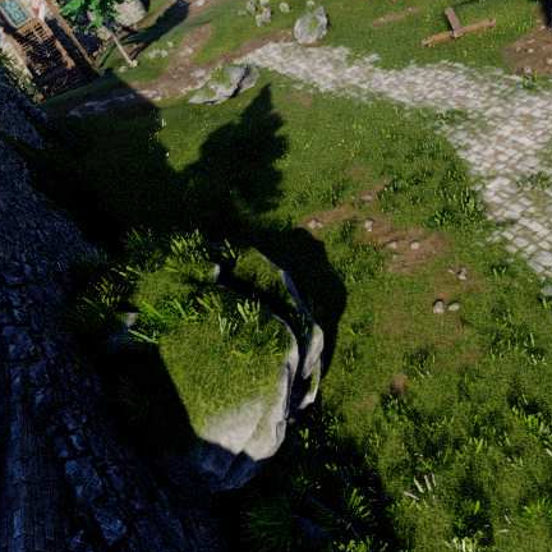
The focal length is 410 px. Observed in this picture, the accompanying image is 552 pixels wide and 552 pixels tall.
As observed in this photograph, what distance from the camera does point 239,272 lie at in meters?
9.52

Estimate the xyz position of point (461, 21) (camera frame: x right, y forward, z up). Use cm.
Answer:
(857, 1946, 1170)

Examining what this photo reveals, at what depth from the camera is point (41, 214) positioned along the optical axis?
13.0 meters

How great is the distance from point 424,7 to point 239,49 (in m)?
12.1

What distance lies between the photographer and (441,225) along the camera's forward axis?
40.2 ft

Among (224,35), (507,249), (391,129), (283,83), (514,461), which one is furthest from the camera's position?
(224,35)

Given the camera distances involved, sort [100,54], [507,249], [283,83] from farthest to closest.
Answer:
[100,54] → [283,83] → [507,249]

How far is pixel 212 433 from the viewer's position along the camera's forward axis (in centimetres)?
687

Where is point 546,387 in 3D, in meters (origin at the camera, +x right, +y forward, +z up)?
(5.60, 8.46, -2.33)

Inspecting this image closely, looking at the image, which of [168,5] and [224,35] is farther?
[168,5]

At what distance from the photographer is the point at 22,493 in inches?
208

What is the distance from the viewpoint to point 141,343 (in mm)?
8360

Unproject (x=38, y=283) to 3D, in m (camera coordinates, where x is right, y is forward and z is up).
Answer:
(-5.41, 9.26, -0.17)

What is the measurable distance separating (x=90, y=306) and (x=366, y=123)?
13327mm

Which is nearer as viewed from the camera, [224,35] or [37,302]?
[37,302]

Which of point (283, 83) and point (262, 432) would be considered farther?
point (283, 83)

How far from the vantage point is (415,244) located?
1199cm

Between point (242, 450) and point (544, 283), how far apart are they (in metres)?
8.20

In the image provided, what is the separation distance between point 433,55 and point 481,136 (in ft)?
22.5

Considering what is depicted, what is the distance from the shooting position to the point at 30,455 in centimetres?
590

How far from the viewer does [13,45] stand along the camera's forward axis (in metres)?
35.1

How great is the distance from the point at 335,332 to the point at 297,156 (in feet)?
30.0

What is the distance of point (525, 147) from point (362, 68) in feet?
33.4
